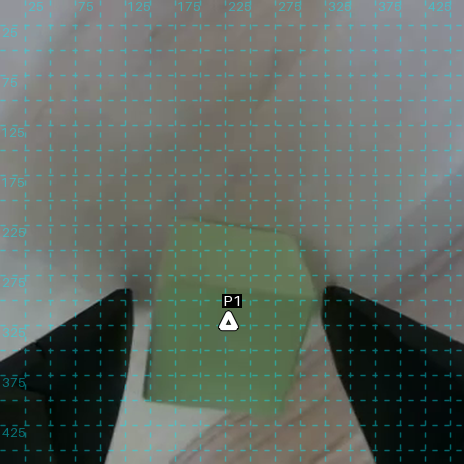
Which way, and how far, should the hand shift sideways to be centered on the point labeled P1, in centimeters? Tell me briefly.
For the point labeled P1: 0.2 centimetres left.

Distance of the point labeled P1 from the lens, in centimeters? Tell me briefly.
Approximately 8.6 centimetres.

